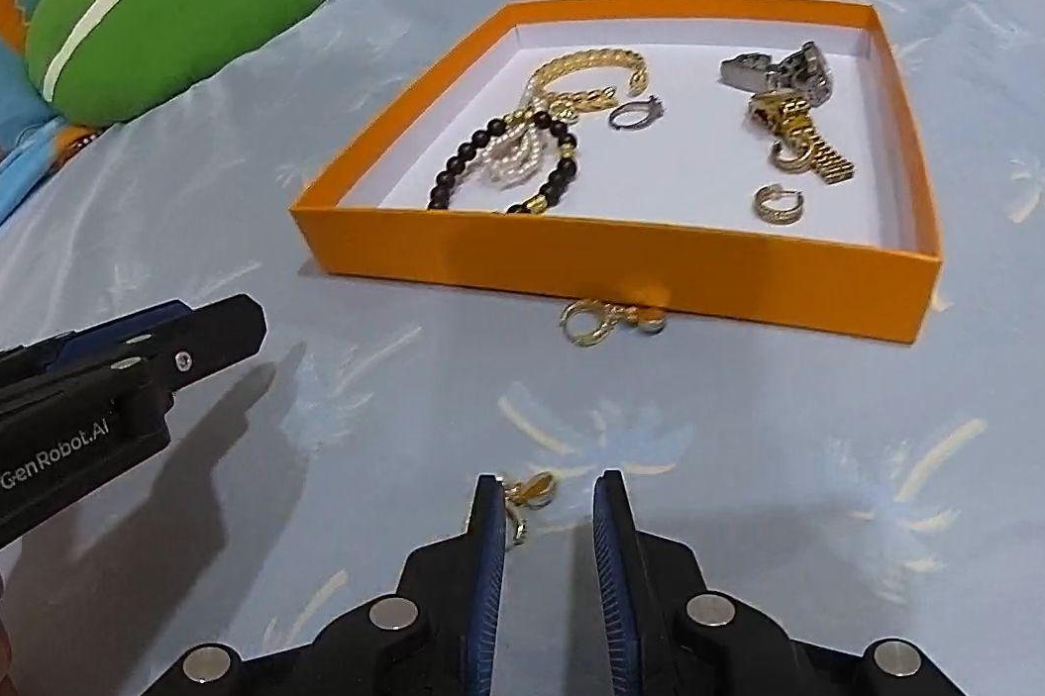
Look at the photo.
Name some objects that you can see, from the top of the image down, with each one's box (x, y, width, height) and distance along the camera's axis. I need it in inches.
- silver watch: [720, 42, 113, 66], 9.4 in
- gold bracelet: [522, 49, 127, 74], 10.3 in
- silver ring: [608, 96, 56, 35], 10.2 in
- black bead bracelet: [428, 111, 149, 103], 8.8 in
- gold earring: [769, 136, 48, 38], 8.5 in
- gold earring: [753, 184, 52, 42], 7.9 in
- gold earring: [560, 299, 107, 49], 7.1 in
- gold earring: [501, 471, 57, 78], 5.7 in

